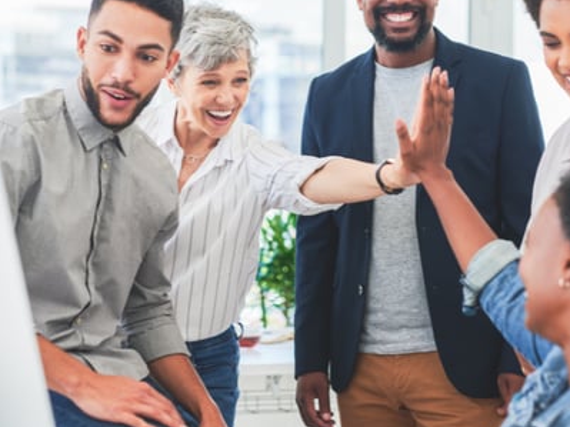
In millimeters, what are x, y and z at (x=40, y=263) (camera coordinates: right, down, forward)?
(-386, 79, 1786)

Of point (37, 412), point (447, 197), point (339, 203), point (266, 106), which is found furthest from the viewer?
point (266, 106)

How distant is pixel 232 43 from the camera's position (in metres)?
2.48

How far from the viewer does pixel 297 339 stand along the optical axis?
2638 millimetres

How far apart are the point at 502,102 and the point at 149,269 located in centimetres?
90

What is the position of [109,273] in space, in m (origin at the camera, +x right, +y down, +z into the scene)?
(-0.29, 0.10, 1.89)

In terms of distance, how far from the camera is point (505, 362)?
2413 mm

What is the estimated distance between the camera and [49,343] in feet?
5.67

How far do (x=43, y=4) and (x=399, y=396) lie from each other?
3.24 m

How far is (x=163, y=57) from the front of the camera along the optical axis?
6.43ft

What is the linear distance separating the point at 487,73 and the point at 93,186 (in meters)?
1.01

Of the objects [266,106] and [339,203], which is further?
[266,106]

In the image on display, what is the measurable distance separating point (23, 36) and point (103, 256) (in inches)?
136

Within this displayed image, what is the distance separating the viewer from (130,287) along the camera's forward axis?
1.98 metres

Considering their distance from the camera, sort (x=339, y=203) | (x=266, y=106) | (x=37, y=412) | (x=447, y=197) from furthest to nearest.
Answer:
(x=266, y=106), (x=339, y=203), (x=447, y=197), (x=37, y=412)

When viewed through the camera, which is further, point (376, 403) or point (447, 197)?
point (376, 403)

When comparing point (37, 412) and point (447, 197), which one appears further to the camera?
point (447, 197)

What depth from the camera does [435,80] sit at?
6.20 ft

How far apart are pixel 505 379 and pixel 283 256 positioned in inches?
81.2

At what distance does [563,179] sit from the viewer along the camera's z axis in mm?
1300

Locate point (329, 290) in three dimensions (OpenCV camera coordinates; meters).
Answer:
(0.10, 0.18, 2.60)

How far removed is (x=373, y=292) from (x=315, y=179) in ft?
1.01

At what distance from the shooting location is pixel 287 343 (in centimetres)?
411
